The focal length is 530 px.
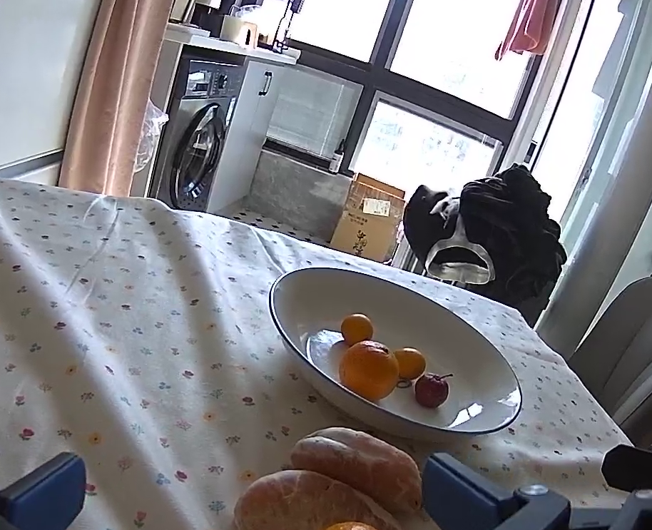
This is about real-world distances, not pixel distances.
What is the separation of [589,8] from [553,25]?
0.975 feet

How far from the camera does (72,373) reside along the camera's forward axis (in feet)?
0.876

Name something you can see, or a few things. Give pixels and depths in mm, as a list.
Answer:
- white bowl [469,367]: 430 mm

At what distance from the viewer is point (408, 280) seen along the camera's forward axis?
631 mm

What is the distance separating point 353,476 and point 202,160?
1.898 m

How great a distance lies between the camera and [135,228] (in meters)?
0.497

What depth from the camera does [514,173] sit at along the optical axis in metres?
1.368

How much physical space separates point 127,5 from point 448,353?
1.090 m

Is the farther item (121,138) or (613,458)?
(121,138)

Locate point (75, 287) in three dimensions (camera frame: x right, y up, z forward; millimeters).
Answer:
(-183, -14, 361)

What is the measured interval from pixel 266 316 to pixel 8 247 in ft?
0.698

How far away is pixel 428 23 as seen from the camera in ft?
8.627

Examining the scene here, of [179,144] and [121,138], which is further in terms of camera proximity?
[179,144]

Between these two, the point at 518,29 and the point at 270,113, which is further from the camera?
the point at 270,113

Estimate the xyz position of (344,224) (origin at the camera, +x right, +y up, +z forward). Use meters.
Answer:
(0.092, 0.204, 2.655)

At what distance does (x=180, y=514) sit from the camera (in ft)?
0.708

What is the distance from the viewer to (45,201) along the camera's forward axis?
1.585 ft

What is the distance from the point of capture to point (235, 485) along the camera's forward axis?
0.826 ft
